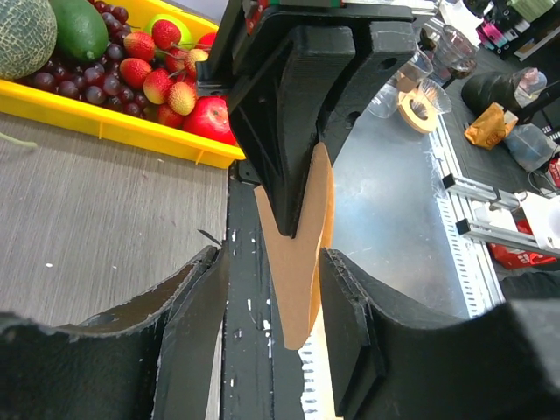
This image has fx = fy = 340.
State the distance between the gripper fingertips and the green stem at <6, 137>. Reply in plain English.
From the end effector fingertips to the green stem at <6, 137> it is 37.3 cm.

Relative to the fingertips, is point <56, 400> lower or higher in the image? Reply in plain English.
In the image, point <56, 400> appears lower than the fingertips.

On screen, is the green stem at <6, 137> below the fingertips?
No.

